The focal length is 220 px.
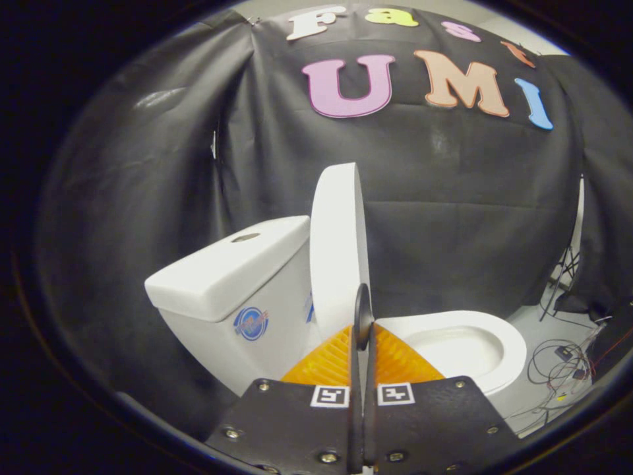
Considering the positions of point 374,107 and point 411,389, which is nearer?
point 411,389

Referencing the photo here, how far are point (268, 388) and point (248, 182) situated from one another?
0.656 meters

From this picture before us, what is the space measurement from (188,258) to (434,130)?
0.750 metres

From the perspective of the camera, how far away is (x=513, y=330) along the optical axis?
282mm

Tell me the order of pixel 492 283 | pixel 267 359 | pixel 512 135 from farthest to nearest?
pixel 492 283 → pixel 512 135 → pixel 267 359

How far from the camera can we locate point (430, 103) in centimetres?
50.8

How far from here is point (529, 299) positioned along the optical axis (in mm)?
615

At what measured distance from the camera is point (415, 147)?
1.912ft

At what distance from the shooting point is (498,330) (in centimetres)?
30.8

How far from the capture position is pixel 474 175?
0.545 metres

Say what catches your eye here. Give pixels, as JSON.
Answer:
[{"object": "raised toilet lid", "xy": [337, 251]}]

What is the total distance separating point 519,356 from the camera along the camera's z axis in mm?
215

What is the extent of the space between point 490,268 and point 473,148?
1.677ft

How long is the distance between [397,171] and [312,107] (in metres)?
0.399

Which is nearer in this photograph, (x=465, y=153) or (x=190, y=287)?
(x=190, y=287)

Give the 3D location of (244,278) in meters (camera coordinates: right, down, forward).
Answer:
(-0.074, 0.045, 0.207)

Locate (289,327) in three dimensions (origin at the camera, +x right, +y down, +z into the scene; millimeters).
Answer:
(-43, 142, 277)

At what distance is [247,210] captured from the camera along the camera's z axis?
64.4 centimetres
